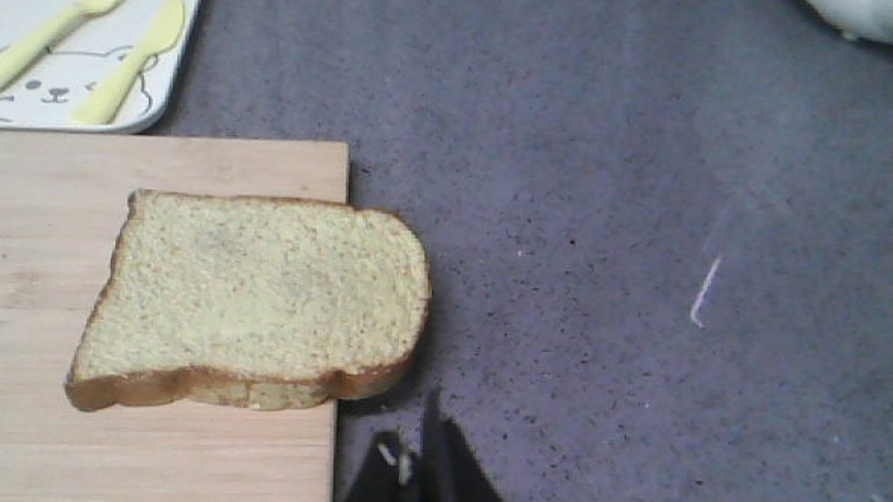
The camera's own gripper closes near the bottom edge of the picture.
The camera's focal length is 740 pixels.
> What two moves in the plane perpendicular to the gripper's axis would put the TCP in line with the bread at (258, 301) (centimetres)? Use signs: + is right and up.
(-6.7, -5.0)
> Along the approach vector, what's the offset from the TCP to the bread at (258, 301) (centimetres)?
20.1
